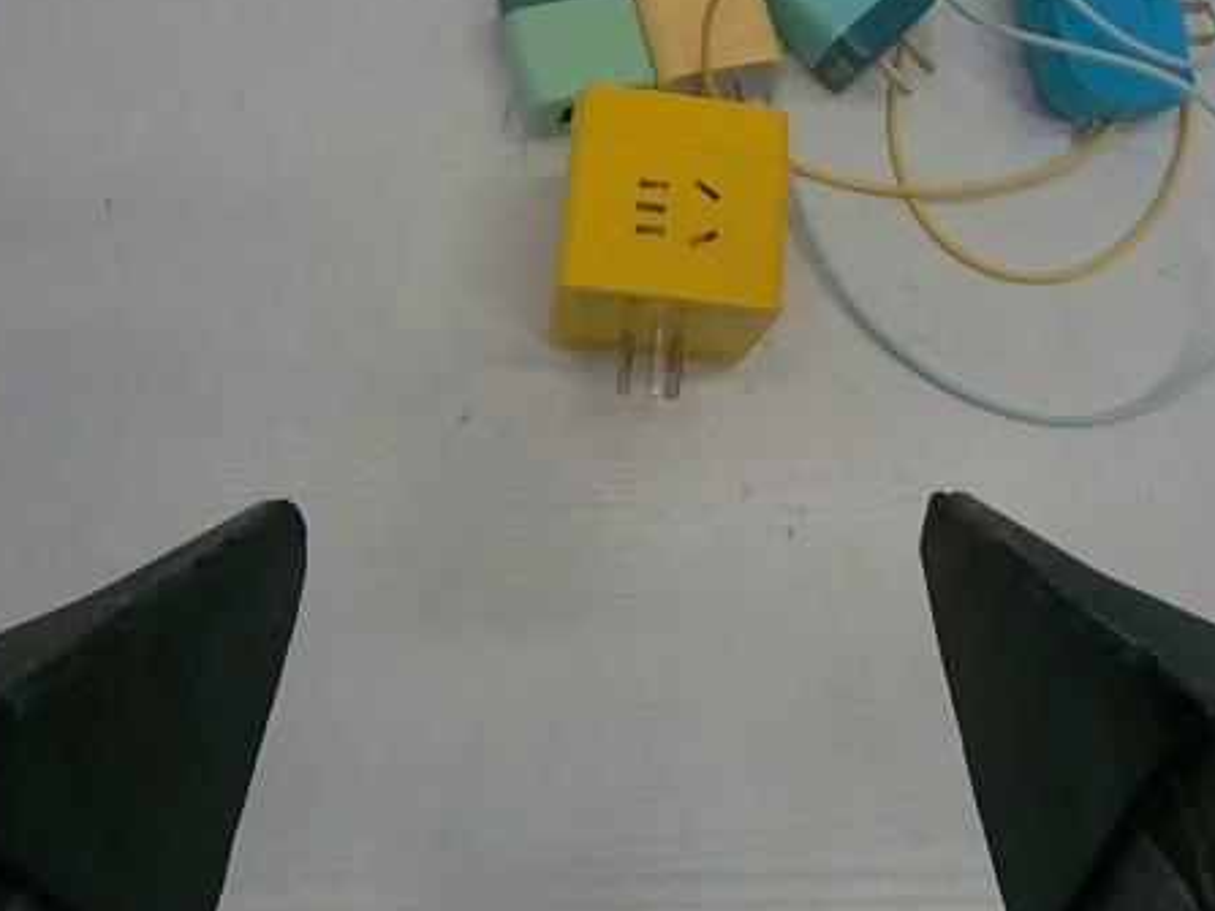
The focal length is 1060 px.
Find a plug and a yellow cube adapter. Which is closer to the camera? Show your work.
Plug: pixel (849, 1), depth ≈ 33.6 cm
Yellow cube adapter: pixel (672, 227), depth ≈ 27.3 cm
Comparison: 27.3 < 33.6
Closer: yellow cube adapter
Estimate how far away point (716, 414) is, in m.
0.32
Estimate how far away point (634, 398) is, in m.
0.32
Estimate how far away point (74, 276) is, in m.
0.30
